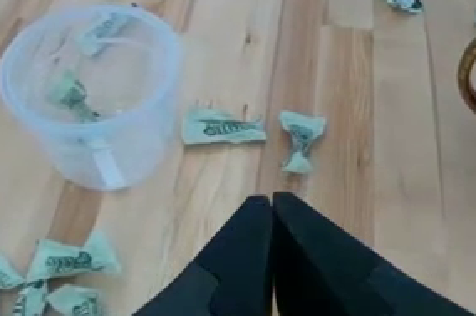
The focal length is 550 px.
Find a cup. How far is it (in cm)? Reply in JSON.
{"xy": [106, 149], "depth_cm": 31.2}
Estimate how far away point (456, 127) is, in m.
0.388
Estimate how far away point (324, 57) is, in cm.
43.4
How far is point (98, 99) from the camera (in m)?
0.393
